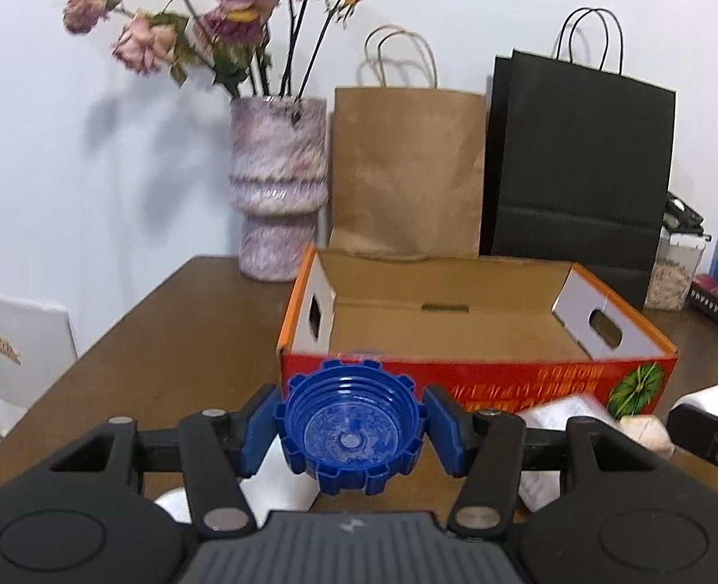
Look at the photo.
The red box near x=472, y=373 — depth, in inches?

11.3 inches

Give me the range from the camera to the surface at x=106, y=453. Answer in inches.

3.2 inches

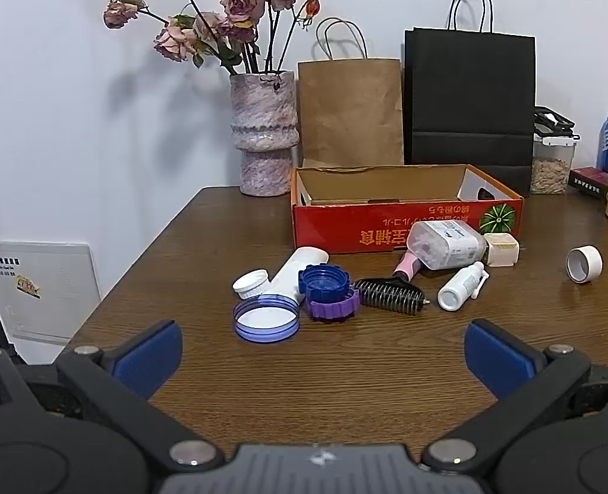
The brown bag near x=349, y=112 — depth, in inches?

33.3 inches

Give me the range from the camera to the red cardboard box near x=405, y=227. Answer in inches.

23.3 inches

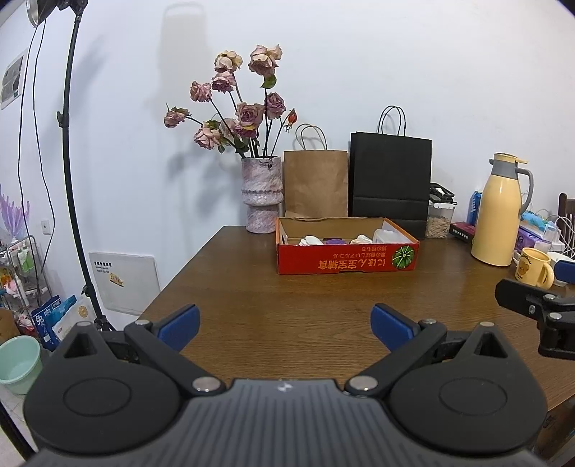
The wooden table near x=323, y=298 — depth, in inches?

19.4 inches

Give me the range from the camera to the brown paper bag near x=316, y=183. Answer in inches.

33.1 inches

